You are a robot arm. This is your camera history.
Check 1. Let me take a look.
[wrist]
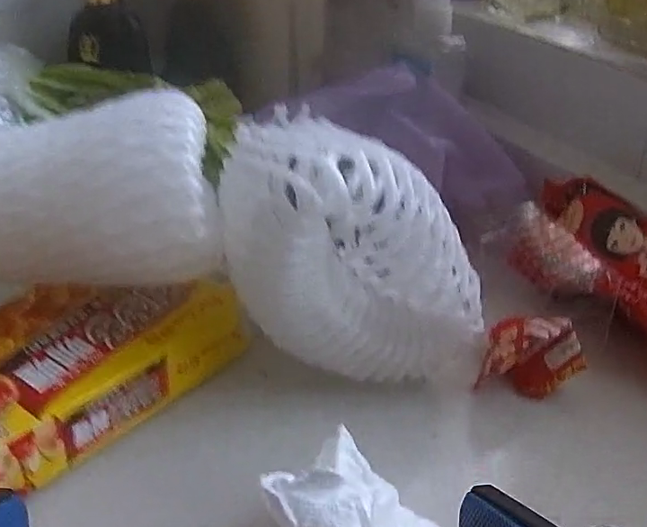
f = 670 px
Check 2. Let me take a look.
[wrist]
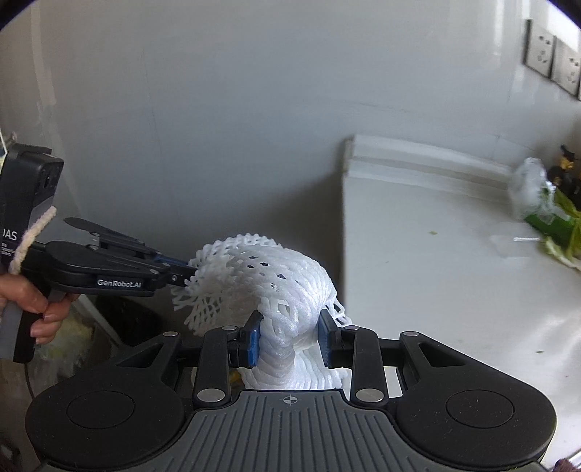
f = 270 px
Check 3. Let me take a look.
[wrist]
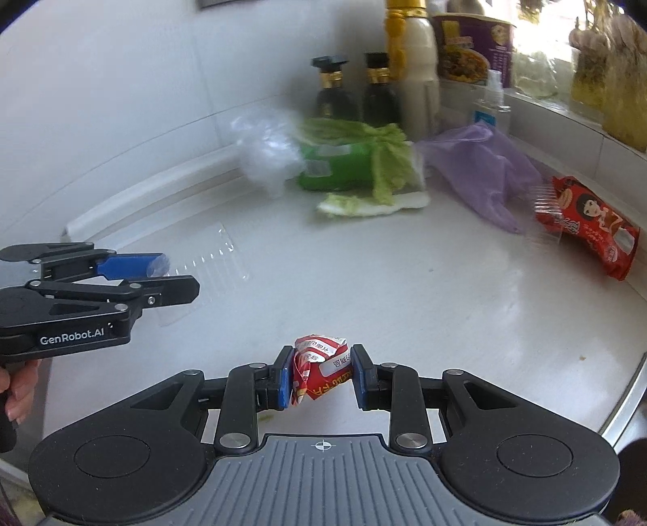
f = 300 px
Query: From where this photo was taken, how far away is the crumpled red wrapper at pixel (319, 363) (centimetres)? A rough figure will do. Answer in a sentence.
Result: The crumpled red wrapper at pixel (319, 363) lies at roughly 11cm from the camera.
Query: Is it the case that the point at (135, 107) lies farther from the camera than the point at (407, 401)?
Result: Yep.
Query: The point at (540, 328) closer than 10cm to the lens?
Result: Nope.
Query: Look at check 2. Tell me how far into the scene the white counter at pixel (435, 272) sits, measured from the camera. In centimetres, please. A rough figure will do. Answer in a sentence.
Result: The white counter at pixel (435, 272) appears at a camera distance of 24cm.
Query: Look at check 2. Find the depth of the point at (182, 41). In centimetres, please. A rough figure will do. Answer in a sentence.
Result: The point at (182, 41) lies at roughly 29cm from the camera.
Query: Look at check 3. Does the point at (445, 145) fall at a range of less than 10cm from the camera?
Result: Nope.
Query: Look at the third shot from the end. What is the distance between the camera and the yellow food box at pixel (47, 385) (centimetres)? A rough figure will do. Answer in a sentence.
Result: Looking through the camera, the yellow food box at pixel (47, 385) is about 21cm away.
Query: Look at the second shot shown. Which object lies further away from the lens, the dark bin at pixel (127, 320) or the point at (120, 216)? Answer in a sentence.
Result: Of the dark bin at pixel (127, 320) and the point at (120, 216), the more distant from the viewpoint is the dark bin at pixel (127, 320).
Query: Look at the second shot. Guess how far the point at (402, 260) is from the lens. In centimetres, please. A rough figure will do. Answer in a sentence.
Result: The estimated depth of the point at (402, 260) from the camera is 25cm.
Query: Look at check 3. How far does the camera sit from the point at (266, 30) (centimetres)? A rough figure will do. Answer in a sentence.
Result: The camera is separated from the point at (266, 30) by 26cm.
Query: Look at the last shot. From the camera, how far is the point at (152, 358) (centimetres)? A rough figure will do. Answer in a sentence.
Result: The distance from the camera to the point at (152, 358) is 19cm.
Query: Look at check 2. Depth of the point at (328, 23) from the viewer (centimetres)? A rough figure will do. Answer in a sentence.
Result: The photo places the point at (328, 23) at a depth of 26cm.
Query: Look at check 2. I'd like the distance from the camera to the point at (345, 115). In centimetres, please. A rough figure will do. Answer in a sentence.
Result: The estimated depth of the point at (345, 115) from the camera is 34cm.
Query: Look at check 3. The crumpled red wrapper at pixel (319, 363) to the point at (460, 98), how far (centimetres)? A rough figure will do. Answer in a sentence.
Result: The distance separating the crumpled red wrapper at pixel (319, 363) and the point at (460, 98) is roughly 36cm.
